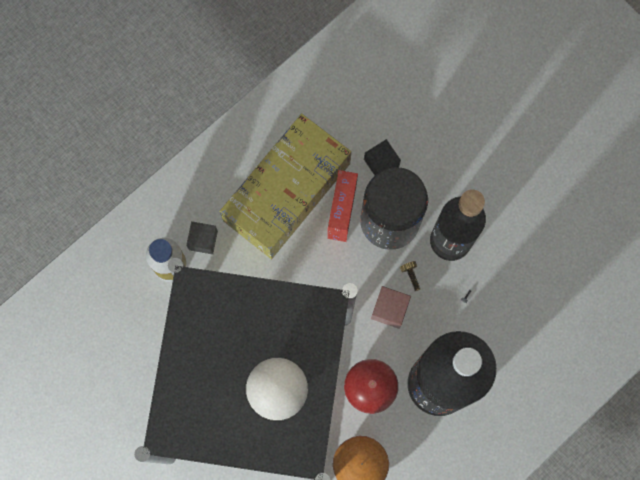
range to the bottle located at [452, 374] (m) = 1.3
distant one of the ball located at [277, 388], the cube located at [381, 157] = cube
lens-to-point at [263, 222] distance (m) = 1.5
